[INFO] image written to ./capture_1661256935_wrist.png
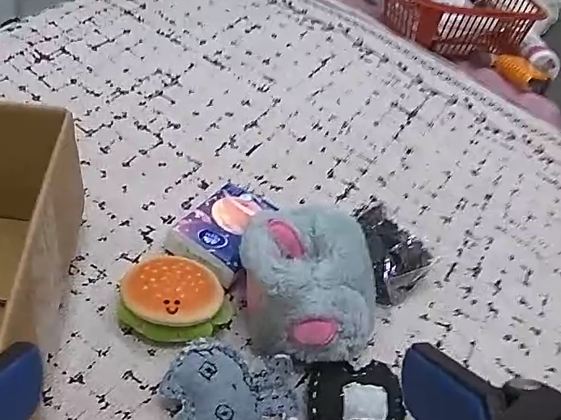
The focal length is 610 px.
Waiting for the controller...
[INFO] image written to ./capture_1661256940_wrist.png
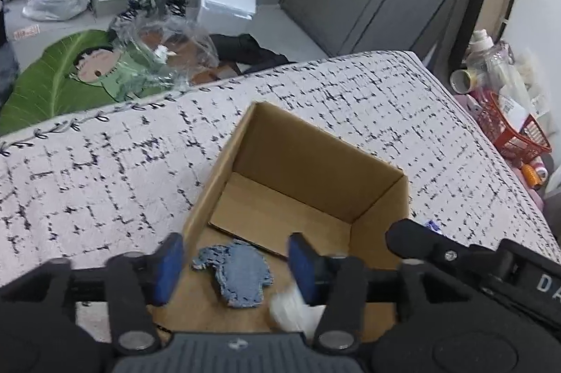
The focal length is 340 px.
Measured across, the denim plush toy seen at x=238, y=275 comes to six centimetres.
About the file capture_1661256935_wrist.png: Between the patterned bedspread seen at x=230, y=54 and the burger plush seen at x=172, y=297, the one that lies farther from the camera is the patterned bedspread.
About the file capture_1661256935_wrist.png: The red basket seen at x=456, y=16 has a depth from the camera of sixty-three centimetres.
